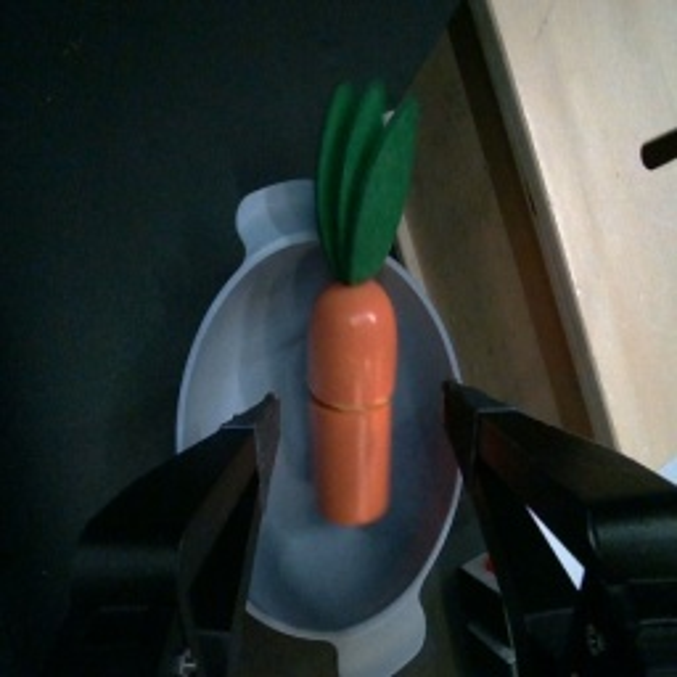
depth of the spot at pixel (80, 606) - 70 millimetres
the spot at pixel (144, 466) to the spot at pixel (601, 543) straight line - 180 millimetres
the spot at pixel (144, 466) depth value - 189 millimetres
